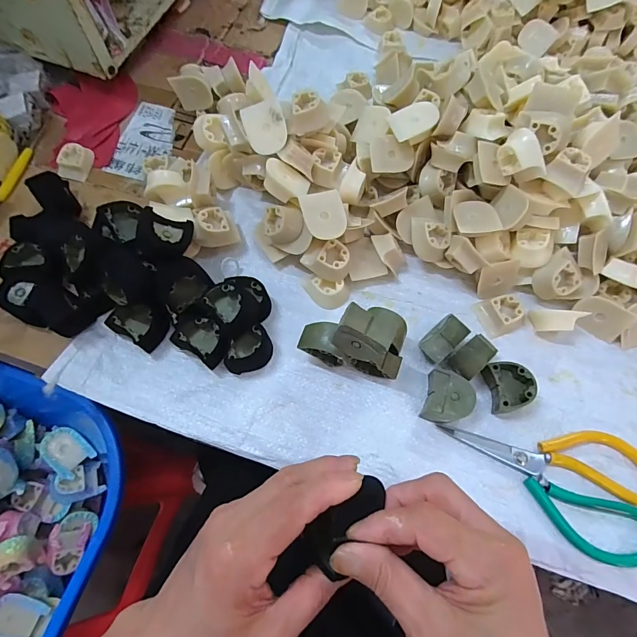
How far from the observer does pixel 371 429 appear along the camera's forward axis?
36.2 cm

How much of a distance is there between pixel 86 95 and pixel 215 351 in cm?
41.3

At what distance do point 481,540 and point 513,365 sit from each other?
0.734 ft

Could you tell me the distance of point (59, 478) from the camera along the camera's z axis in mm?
459

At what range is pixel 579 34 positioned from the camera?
1.769ft

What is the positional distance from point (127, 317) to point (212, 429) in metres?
0.142

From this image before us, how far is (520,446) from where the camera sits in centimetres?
35.6

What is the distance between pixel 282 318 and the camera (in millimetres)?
410

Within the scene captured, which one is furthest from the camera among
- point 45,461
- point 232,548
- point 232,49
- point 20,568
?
point 232,49

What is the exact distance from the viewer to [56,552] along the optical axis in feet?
1.460

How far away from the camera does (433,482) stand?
22.2cm

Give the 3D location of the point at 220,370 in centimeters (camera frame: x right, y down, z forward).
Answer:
(-9.7, 5.2, 38.1)

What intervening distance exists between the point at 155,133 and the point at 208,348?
315 mm

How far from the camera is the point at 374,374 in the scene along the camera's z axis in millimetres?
379

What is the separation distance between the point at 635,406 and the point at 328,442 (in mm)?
306

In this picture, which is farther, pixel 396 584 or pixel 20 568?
pixel 20 568

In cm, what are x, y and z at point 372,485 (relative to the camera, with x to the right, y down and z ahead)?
(3.3, 10.2, 23.3)

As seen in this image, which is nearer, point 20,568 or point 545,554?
point 545,554

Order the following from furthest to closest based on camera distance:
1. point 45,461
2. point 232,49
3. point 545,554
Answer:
point 232,49, point 45,461, point 545,554

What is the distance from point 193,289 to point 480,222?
291 mm

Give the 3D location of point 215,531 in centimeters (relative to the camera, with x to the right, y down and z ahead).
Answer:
(-5.4, 11.3, 20.2)

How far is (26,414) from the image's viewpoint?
492 millimetres
